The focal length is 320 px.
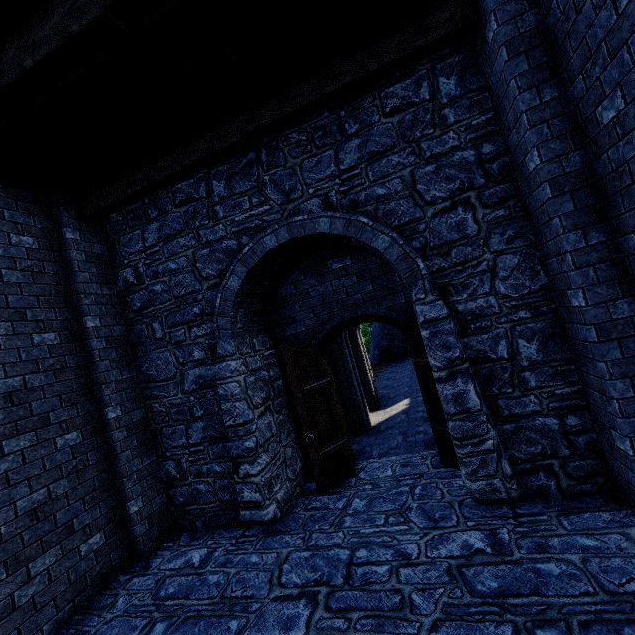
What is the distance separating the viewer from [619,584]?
268cm

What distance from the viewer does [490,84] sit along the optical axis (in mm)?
3823

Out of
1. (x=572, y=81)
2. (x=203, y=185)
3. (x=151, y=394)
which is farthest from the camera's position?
(x=151, y=394)

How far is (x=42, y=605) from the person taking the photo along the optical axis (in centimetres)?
387

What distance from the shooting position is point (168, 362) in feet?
18.1

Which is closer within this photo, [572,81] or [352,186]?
[572,81]

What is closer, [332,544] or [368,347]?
[332,544]

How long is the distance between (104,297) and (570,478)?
727 cm

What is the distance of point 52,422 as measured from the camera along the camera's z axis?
448cm

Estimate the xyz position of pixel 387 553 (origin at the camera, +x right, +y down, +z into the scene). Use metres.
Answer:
(0.82, 2.75, 3.74)

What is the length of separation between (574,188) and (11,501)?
7.16m

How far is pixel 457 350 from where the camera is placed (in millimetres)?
3921

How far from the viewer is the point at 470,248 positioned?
4066 millimetres

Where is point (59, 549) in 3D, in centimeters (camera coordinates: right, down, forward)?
(-336, 302, 417)

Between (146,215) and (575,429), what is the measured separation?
7.00 metres

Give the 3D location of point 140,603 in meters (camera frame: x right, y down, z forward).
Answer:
(-2.23, 3.60, 4.04)

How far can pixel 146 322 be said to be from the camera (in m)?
5.63

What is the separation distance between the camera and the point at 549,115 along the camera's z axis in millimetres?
3178

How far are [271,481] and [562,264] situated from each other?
483 centimetres

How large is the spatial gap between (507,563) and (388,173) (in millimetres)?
4634

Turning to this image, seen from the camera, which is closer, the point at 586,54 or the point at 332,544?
the point at 586,54

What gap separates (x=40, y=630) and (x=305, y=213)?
615cm

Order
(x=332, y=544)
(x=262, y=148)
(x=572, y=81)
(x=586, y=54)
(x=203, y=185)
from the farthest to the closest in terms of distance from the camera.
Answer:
(x=203, y=185) > (x=262, y=148) > (x=332, y=544) > (x=572, y=81) > (x=586, y=54)
